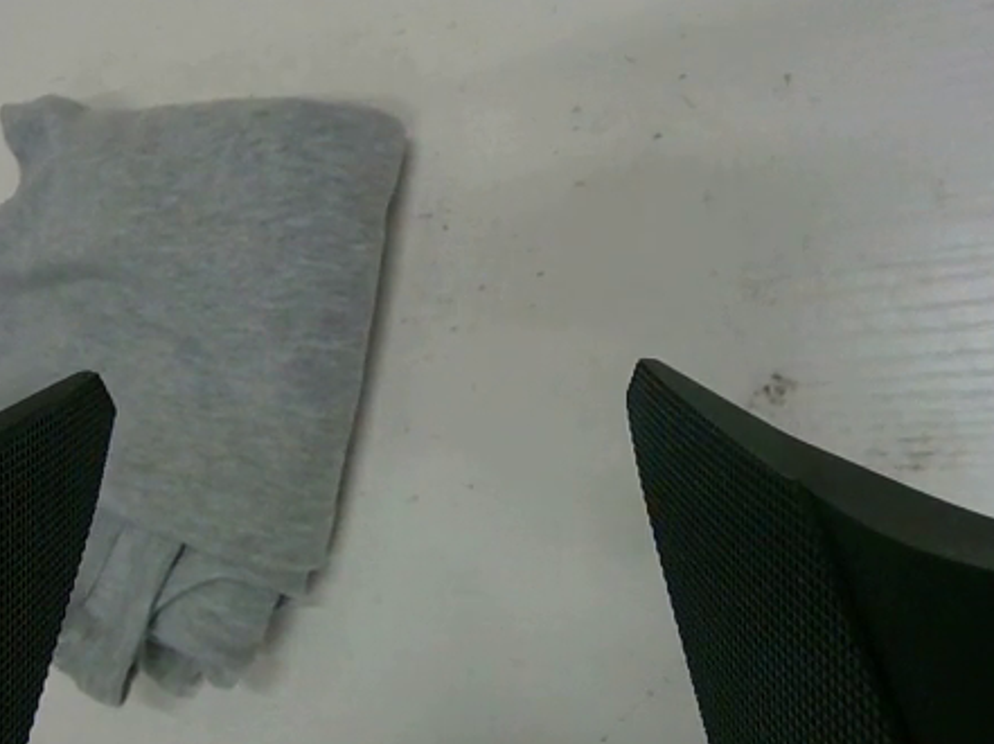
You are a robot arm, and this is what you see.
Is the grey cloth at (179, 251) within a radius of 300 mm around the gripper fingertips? Yes.
